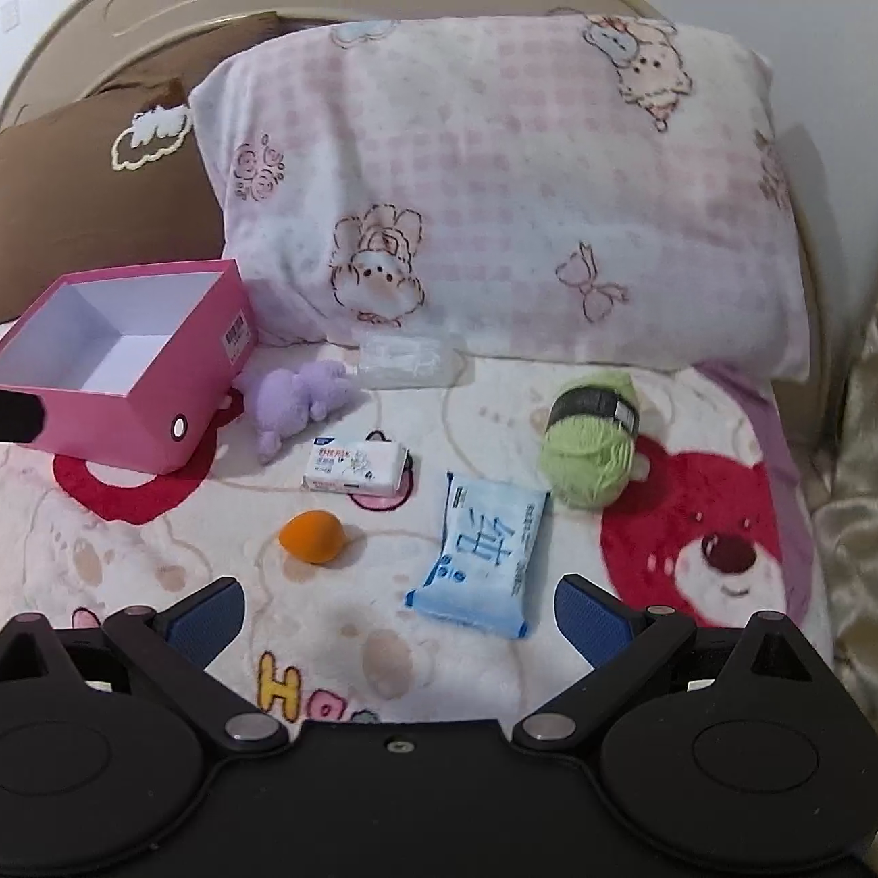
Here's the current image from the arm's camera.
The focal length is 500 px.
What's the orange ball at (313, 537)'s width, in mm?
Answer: I'd estimate 44 mm.
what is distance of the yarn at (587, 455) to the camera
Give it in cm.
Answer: I'd say 33.8 cm.
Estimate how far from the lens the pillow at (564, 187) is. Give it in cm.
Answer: About 40.5 cm from the camera.
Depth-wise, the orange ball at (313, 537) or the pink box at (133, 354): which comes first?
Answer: The orange ball is in front.
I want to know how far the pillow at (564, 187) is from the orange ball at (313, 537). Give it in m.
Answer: I'd say 0.390 m.
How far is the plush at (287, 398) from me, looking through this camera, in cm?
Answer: Its depth is about 46.1 cm.
